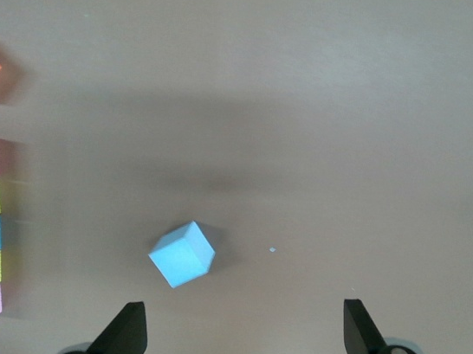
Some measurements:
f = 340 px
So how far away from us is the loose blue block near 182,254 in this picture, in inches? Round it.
18 in
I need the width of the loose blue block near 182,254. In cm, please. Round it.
8 cm
